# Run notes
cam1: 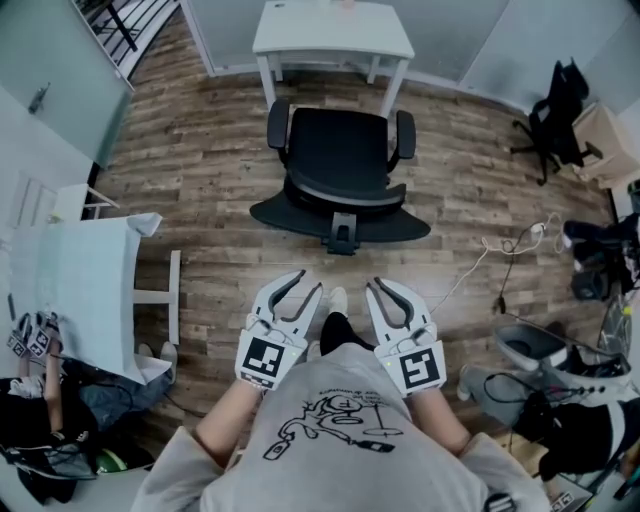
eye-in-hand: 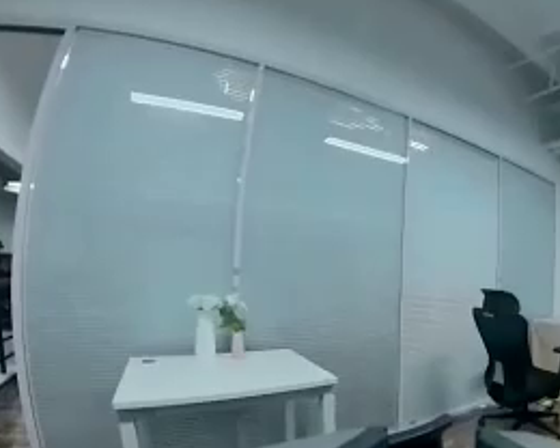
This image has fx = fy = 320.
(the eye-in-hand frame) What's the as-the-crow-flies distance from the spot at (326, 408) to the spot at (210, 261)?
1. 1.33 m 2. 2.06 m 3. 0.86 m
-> 3.
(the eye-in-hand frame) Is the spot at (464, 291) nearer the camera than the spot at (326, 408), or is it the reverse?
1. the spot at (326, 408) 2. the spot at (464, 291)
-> 1.
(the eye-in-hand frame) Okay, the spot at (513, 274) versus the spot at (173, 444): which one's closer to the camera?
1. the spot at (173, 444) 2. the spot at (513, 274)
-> 1.
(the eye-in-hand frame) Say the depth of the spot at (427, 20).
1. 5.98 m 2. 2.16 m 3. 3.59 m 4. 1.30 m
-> 2.
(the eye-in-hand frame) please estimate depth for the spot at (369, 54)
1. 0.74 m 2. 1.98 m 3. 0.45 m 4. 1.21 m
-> 2.
